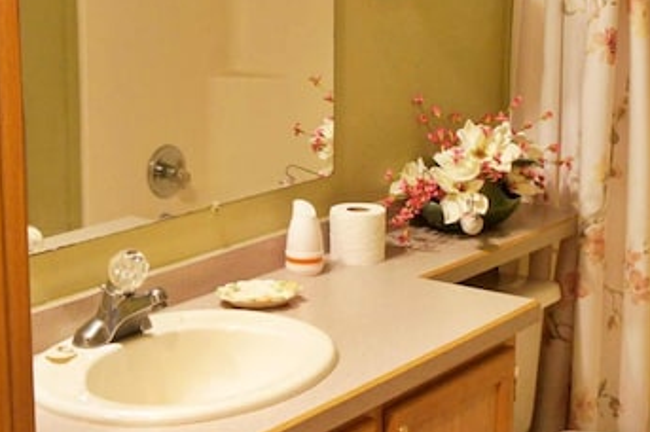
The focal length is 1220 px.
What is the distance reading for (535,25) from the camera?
9.34 feet

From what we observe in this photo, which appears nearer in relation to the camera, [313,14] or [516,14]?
[313,14]

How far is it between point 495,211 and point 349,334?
27.6 inches

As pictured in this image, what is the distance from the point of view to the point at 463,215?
2450 millimetres

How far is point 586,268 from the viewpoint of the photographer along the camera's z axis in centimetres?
277

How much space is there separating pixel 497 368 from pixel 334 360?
41 centimetres

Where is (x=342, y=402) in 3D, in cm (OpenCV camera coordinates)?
(2, 25, 167)

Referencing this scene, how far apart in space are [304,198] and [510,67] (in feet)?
2.68

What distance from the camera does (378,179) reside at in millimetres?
2604

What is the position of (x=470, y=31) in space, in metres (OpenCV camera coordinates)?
(0.34, -0.44, 2.85)

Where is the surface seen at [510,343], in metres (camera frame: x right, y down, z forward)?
(0.32, 0.22, 2.12)

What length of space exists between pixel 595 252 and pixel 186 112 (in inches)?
43.1

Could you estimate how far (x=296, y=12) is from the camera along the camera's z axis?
7.66 feet

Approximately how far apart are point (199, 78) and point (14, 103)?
1.15 meters

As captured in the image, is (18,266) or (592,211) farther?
(592,211)

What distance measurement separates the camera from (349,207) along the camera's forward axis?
2370mm

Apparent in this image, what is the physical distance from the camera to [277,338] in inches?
75.3

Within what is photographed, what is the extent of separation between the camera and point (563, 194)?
282 cm

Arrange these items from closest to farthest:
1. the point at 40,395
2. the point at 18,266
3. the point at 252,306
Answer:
the point at 18,266 → the point at 40,395 → the point at 252,306

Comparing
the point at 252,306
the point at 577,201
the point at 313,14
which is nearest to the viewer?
the point at 252,306

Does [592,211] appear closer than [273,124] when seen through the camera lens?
No

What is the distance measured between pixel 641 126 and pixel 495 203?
0.45 meters

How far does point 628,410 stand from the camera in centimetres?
284
